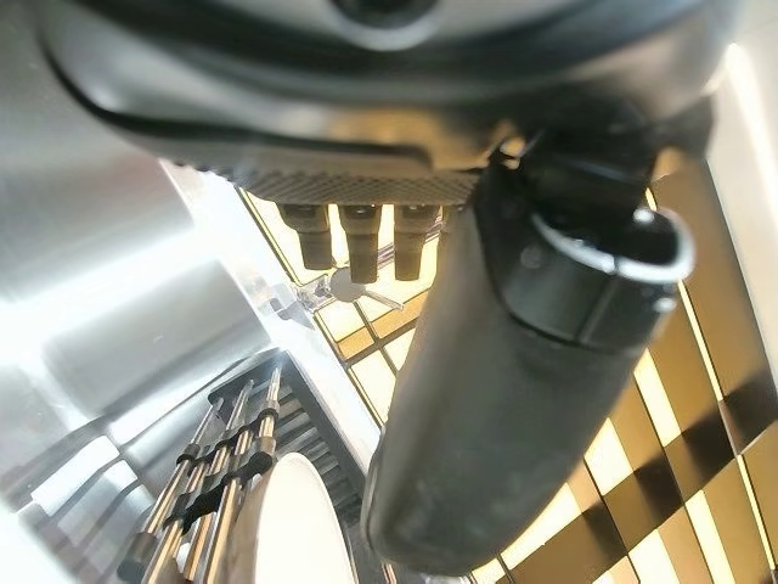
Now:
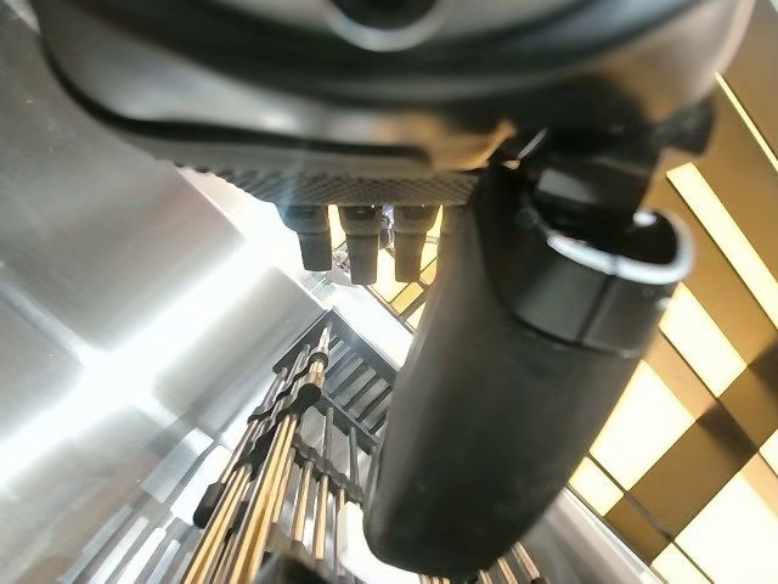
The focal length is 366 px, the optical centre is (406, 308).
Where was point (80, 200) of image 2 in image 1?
[35, 158]
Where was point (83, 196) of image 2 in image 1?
[39, 155]
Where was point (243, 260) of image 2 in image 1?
[199, 269]
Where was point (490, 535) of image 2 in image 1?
on the gripper
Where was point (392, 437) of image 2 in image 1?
on the gripper
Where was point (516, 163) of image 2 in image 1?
on the gripper
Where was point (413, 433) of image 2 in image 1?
on the gripper
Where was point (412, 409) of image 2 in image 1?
on the gripper
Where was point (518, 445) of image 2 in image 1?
on the gripper
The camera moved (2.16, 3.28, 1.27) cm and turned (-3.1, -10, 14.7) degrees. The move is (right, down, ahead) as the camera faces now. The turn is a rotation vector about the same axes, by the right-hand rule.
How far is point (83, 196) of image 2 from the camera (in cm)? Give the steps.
Same point in image 1: (39, 155)
Lens distortion: small
With the camera's turn undone = (39, 155) rotated by (3.1, 10, -14.7) degrees = (120, 234)
Parallax in y = 234 - 196 = 38 px
Pixels from centre = 234 - 308 = -74 px
Depth = (focal length × move down - pixels from centre × move ahead) / parallax = (366 × 3.28 - (-74) × 1.27) / 38 = (1200.48 - (-93.98)) / 38 = 1294.46 / 38 = 34.1 cm
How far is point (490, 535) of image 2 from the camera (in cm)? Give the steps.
Same point in image 1: it moves with the camera, so can't triangulate
Depth ≈ 7.1 cm
